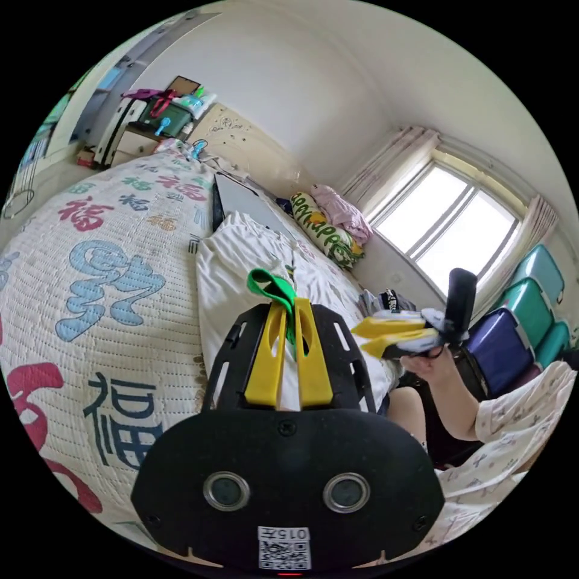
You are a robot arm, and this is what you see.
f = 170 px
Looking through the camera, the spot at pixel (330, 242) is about 1.68m away.
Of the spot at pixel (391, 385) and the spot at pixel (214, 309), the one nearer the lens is the spot at pixel (214, 309).
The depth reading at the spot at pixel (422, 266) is 1.81m.
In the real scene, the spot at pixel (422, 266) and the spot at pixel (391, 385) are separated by 1.86m, point to point.
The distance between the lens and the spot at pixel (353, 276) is 2.12m.
